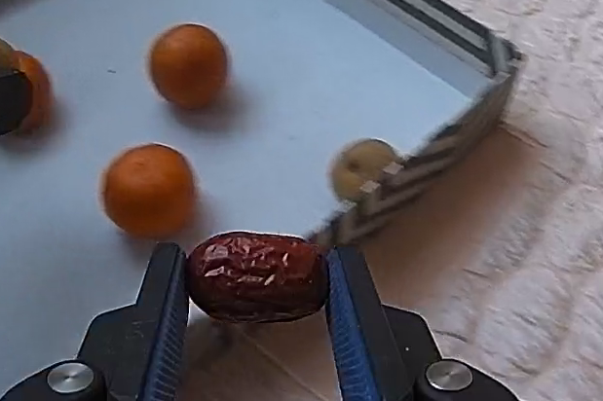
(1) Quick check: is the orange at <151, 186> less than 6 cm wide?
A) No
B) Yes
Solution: B
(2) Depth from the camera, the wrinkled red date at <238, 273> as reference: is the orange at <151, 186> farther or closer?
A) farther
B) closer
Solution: A
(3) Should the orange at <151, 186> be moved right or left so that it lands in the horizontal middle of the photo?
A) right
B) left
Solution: A
